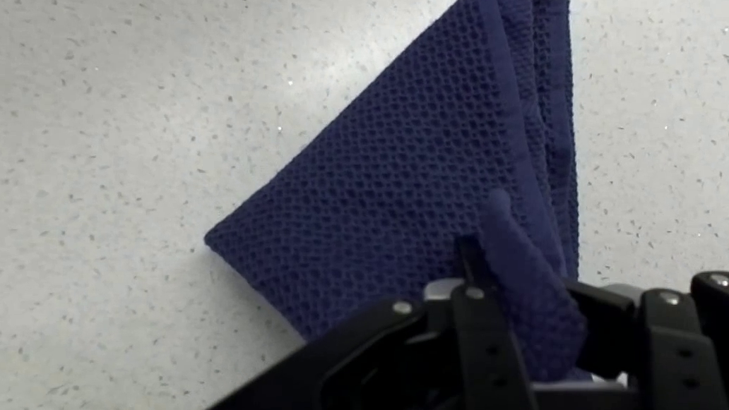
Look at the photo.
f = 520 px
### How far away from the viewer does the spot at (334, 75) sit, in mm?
About 263 mm

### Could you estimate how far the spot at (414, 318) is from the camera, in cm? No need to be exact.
About 12 cm

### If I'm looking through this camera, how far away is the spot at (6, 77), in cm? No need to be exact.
About 25 cm

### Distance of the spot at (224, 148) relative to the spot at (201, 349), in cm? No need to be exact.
About 10 cm

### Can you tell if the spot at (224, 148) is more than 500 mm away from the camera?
No

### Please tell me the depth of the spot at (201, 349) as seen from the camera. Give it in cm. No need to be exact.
About 25 cm

